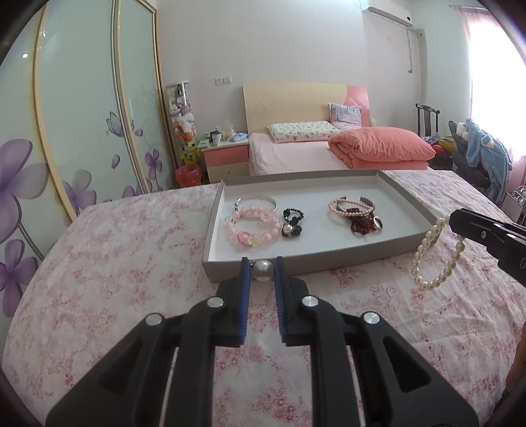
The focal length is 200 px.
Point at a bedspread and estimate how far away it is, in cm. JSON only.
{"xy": [115, 262], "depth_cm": 24.4}
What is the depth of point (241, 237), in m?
0.26
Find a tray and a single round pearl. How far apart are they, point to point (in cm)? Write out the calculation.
Tray: at (399, 243), depth ≈ 20.1 cm
Single round pearl: at (262, 269), depth ≈ 11.7 cm
Difference across the image ≈ 16.5 cm
Depth difference = 20.1 − 11.7 = 8.4 cm
Straight-line distance = √(difference across the image² + depth difference²) = √(16.5² + 8.4²) = 18.5 cm
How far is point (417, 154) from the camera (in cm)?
102.0
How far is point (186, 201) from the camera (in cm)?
38.3
